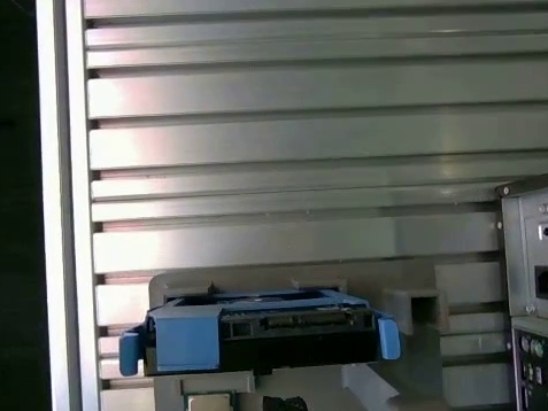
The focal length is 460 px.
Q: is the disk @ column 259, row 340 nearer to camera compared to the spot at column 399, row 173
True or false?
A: true
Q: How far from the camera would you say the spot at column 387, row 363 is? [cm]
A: 33.8 cm
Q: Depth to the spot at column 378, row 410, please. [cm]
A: 22.9 cm
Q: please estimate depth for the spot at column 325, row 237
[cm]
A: 35.1 cm
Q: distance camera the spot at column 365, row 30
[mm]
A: 369 mm
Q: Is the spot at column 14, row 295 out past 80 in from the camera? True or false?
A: false
